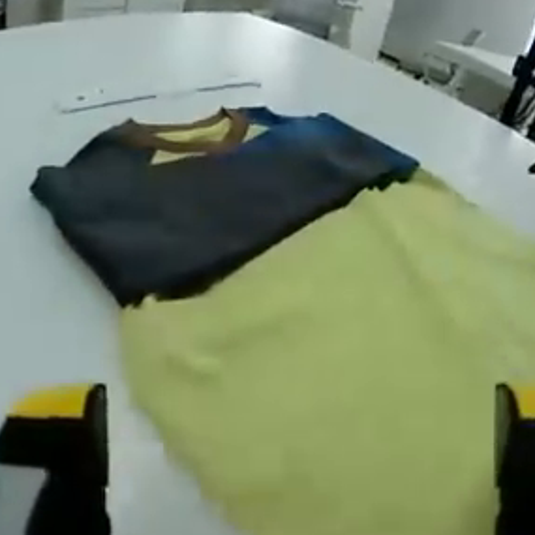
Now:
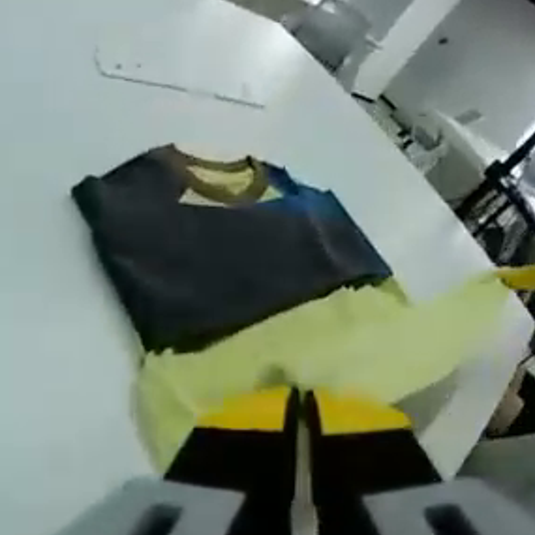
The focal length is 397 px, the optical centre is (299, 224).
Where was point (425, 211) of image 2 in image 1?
[469, 128]
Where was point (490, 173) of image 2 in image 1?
[518, 72]
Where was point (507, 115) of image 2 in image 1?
[507, 22]
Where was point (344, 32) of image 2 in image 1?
[320, 7]
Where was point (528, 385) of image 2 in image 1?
out of view
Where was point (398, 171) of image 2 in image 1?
[425, 100]
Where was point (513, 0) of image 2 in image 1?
out of view
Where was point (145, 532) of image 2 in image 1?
on the gripper
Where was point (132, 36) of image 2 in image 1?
[88, 69]
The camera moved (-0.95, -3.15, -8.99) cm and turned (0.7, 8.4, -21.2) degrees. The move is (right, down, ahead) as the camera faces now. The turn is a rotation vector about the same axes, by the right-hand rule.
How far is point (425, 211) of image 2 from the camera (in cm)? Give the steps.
In image 1: (469, 128)
Lens distortion: too large to triangulate
Depth ≈ 76.8 cm
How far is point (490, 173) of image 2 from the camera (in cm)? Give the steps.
In image 1: (518, 72)
Lens distortion: too large to triangulate
Depth ≈ 102.8 cm
